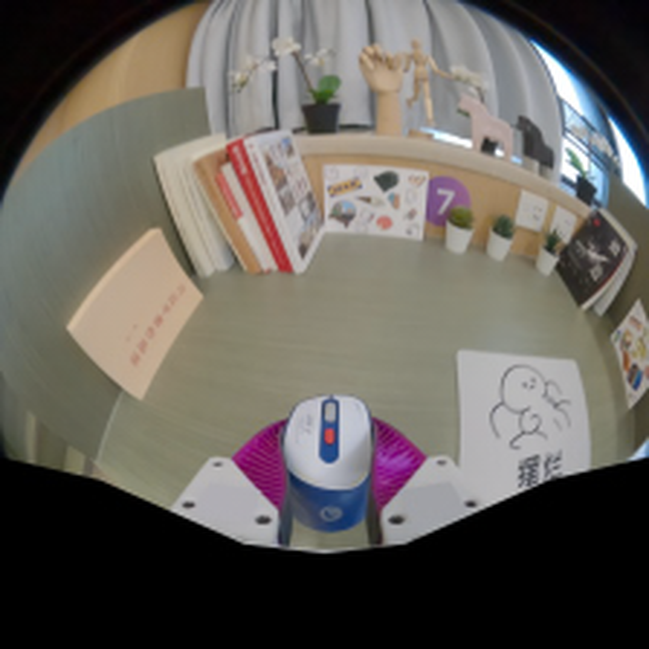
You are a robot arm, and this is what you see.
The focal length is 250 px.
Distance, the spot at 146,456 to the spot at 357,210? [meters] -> About 0.561m.
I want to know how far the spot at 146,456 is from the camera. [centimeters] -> About 22.2cm.
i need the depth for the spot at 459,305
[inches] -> About 14.1in.
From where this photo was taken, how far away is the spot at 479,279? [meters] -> About 0.399m.
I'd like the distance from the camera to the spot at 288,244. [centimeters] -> About 39.0cm.
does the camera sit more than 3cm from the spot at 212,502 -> Yes.
